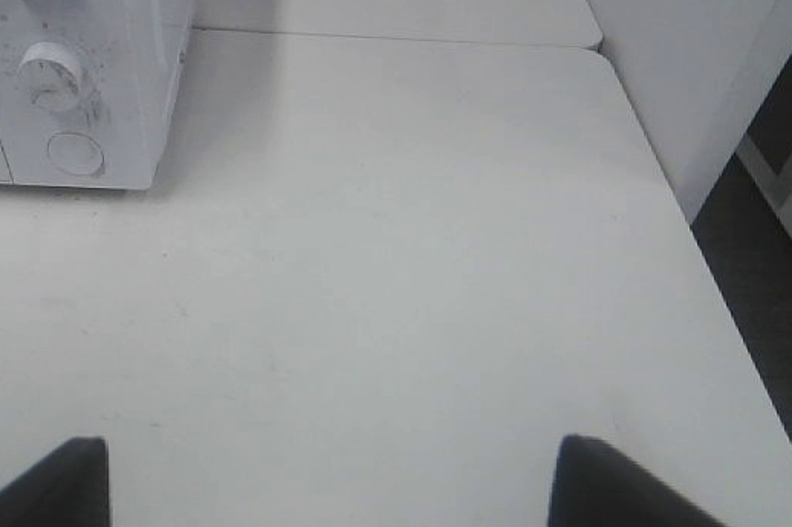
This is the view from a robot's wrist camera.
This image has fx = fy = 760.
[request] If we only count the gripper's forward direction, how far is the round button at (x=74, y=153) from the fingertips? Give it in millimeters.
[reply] 405 millimeters
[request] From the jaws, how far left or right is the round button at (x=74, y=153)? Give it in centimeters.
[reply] Left 16.1 centimeters
